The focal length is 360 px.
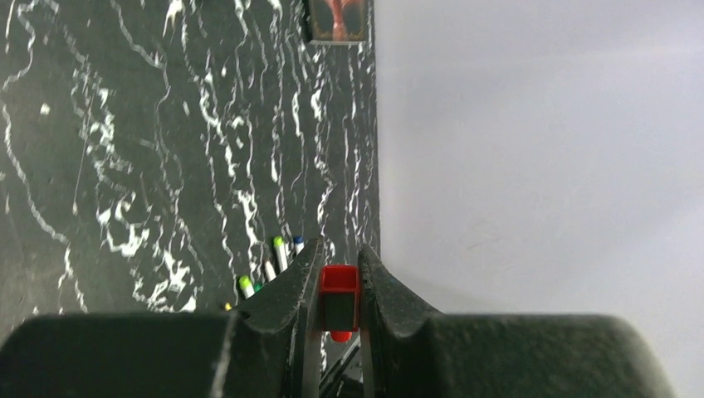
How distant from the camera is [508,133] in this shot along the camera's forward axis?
647mm

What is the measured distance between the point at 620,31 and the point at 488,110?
0.218 m

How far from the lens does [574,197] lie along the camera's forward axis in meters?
0.628

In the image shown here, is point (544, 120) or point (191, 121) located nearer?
point (191, 121)

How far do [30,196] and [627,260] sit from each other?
2.609ft

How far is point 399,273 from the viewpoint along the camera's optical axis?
2.638 feet

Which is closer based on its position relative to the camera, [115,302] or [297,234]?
[115,302]

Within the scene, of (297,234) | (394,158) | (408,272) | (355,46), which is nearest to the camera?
(297,234)

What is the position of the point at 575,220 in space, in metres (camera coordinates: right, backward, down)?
(0.411, -0.635, 0.032)

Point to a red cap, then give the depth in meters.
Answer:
(338,286), 0.120 meters

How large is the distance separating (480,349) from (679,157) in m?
0.736

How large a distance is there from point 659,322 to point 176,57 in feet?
2.715

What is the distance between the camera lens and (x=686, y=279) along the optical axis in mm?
587

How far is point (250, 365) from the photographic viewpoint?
0.147 feet

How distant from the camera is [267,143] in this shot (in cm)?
39.7

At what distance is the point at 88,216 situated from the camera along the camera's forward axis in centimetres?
23.2

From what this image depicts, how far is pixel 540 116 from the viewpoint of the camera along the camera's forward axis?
24.38 inches

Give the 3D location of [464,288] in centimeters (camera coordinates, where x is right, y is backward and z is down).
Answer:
(24.9, -75.0, 18.0)
